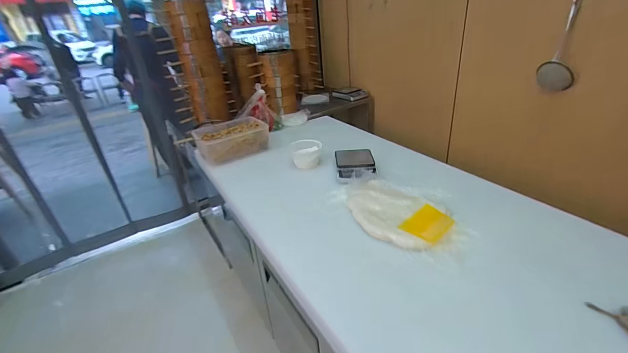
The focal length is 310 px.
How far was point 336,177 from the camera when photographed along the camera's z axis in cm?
117.2

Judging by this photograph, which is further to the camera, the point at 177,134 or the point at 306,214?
the point at 177,134

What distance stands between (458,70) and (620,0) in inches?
23.48

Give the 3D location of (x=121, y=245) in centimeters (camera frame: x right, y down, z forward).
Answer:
(-133.9, 48.1, 217.1)

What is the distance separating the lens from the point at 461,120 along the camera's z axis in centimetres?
160.4

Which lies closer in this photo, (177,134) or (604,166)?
(604,166)

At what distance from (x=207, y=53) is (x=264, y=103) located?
0.38m

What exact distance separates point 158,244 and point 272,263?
5.684ft

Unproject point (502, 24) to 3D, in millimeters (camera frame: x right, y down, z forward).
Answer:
(780, -631, 1296)

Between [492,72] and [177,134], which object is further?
[177,134]

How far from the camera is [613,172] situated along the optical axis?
4.098 feet

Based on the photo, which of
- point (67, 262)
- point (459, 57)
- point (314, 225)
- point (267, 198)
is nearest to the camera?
point (314, 225)

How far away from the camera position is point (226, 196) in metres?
1.20

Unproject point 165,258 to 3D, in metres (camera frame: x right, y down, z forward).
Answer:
(-1.130, 0.625, 2.381)

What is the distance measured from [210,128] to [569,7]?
1.49m

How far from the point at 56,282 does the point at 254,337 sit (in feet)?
4.96

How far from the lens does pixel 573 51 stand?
1.16 metres

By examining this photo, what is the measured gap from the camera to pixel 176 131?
220.5cm

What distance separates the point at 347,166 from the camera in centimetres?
120.1

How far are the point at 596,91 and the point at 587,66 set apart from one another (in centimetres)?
9.9

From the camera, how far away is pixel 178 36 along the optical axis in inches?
61.73

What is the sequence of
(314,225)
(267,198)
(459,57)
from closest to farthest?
(314,225)
(267,198)
(459,57)

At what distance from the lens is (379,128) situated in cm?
214.8
